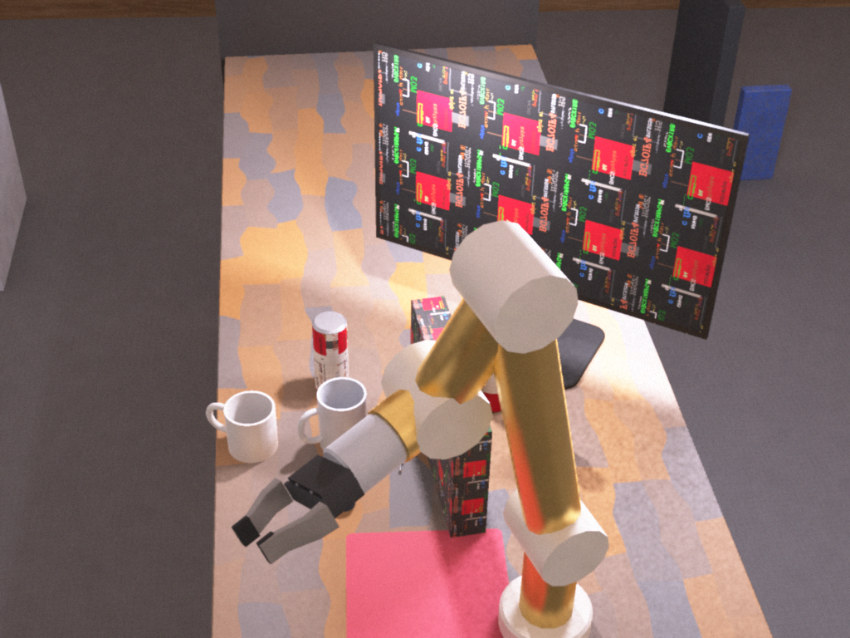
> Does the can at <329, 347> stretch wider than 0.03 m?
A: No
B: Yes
B
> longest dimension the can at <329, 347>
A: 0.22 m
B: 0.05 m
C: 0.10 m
C
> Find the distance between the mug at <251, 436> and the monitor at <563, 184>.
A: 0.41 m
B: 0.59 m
B
